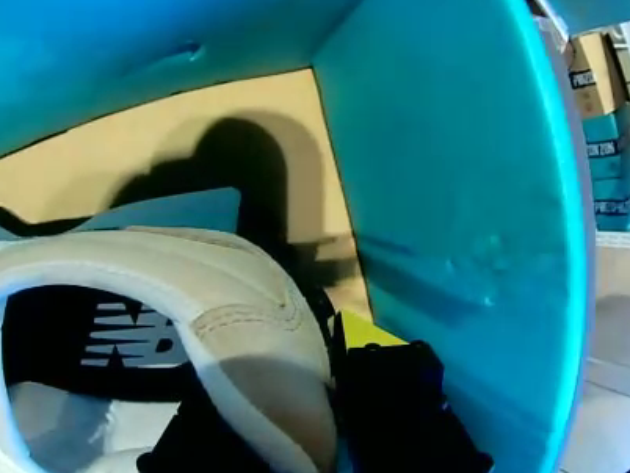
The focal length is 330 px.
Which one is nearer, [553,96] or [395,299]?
[553,96]

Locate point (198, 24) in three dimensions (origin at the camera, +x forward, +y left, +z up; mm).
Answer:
(92, 41, 72)

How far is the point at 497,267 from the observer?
0.091 m

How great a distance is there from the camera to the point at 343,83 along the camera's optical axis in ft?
0.472

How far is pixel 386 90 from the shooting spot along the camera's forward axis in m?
0.115

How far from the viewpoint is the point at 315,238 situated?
0.186m

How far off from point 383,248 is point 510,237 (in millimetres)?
83

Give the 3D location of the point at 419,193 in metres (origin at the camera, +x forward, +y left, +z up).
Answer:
(0.119, -0.039, 0.016)

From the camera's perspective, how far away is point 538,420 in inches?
3.29

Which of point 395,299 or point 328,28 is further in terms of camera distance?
point 395,299

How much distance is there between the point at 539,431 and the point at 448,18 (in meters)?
0.141

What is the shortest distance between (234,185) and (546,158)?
0.145 metres

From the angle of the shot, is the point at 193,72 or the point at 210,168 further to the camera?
the point at 210,168

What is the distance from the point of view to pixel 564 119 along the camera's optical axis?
0.193 feet

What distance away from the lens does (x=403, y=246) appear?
144 mm

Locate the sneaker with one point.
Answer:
(107, 292)

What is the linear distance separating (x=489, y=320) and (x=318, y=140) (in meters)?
0.129

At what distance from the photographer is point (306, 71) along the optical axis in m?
0.172
